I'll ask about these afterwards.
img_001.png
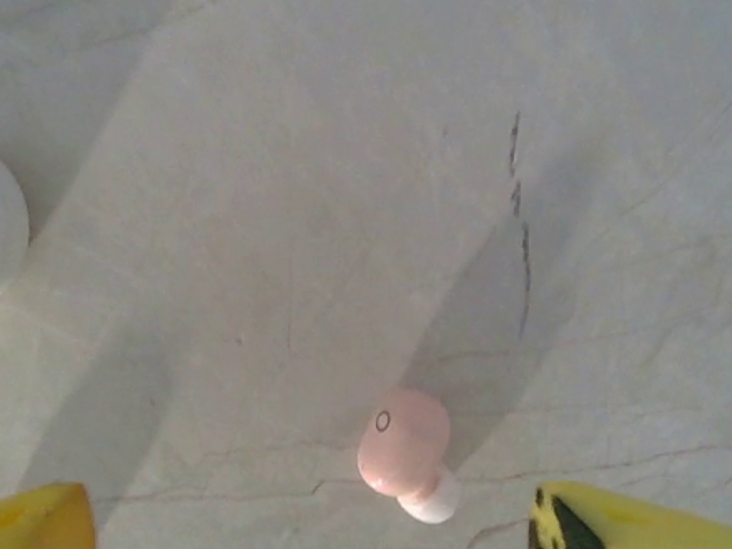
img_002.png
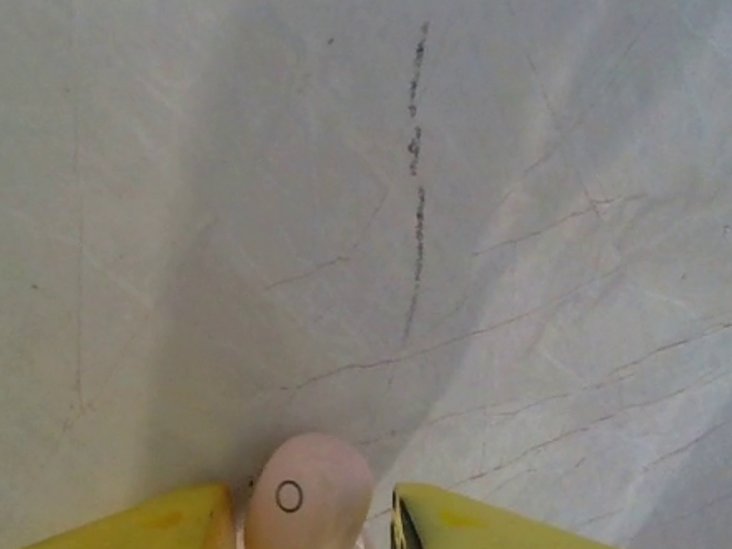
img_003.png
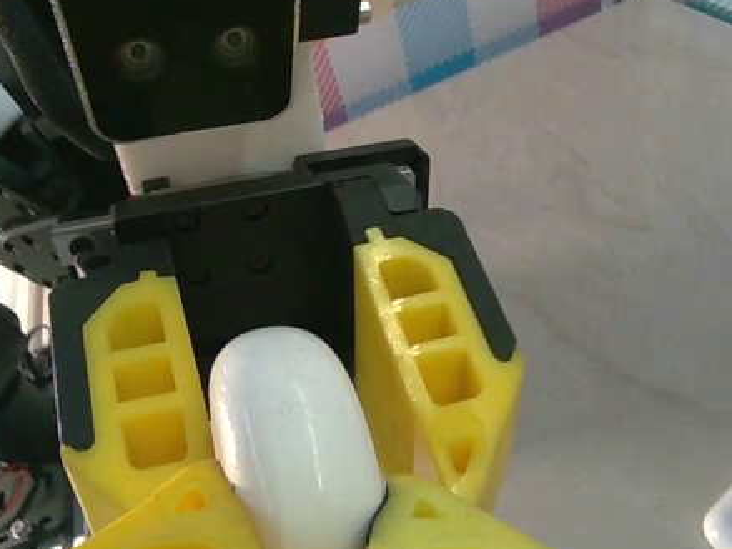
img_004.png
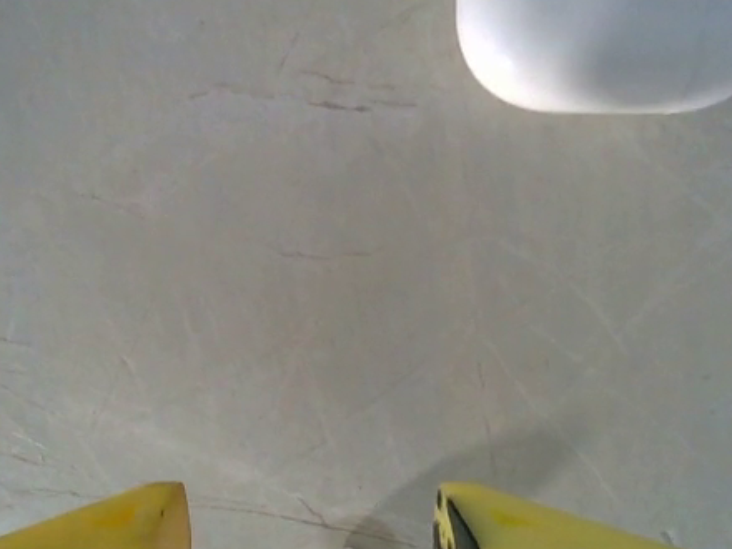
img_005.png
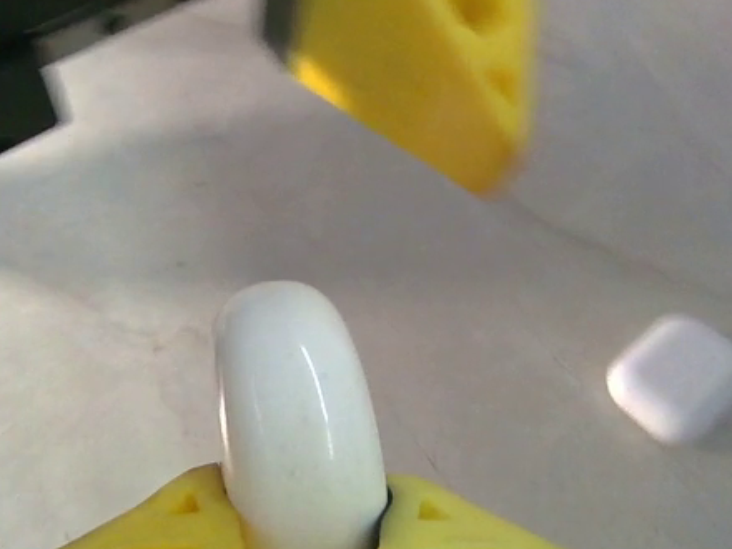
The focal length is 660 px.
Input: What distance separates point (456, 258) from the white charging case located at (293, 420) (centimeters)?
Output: 29.2 cm
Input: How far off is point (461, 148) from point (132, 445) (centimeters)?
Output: 24.2 cm
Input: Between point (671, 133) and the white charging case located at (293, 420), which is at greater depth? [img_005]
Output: point (671, 133)
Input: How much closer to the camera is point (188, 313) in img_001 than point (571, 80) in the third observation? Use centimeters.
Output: 55.9 cm
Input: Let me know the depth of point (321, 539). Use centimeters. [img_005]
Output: 7.4 cm
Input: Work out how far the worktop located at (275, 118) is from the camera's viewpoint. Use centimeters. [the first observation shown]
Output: 13.3 cm
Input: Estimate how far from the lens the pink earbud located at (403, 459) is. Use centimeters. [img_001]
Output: 12.7 cm
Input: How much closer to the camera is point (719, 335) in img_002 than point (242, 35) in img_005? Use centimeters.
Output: 33.7 cm
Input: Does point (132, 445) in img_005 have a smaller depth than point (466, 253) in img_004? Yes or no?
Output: no
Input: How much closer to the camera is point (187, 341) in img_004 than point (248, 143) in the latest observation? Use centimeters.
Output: 29.1 cm
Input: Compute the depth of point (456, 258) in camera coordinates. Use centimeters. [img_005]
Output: 36.0 cm
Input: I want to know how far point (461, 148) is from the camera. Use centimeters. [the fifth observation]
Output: 11.9 cm
